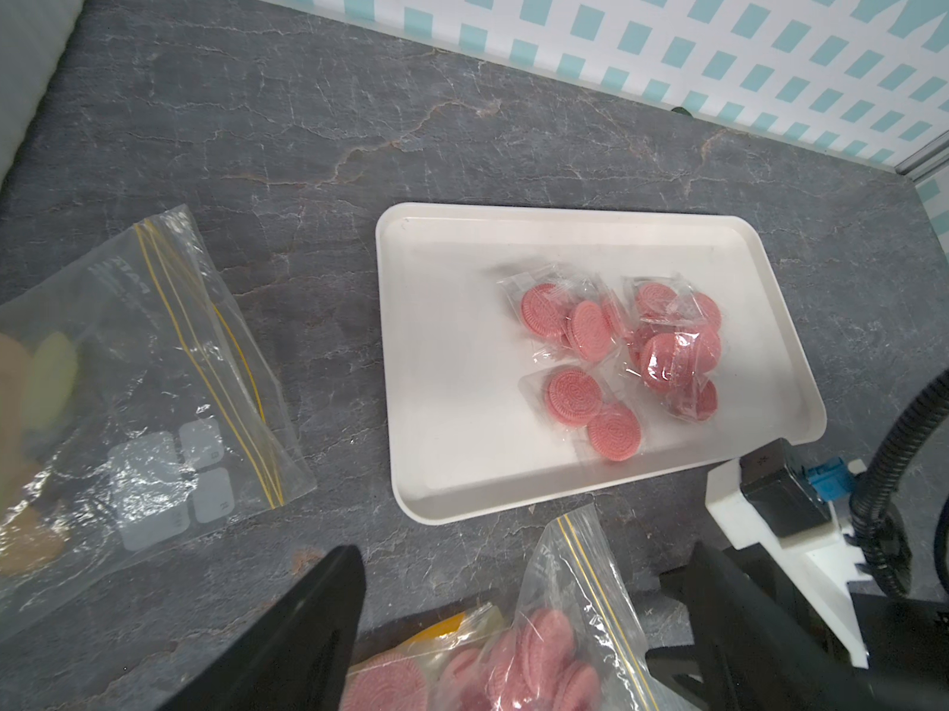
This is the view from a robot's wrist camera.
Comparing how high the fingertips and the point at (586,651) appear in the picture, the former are higher.
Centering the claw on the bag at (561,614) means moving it 0.027 metres right and 0.174 metres down.
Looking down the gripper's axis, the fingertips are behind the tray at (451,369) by 0.201 metres.
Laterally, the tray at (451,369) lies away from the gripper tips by 0.052 metres left.
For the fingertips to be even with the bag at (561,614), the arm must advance 0.094 metres.
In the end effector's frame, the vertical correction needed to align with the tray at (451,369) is 0.065 metres down.
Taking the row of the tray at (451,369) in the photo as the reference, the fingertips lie below it.
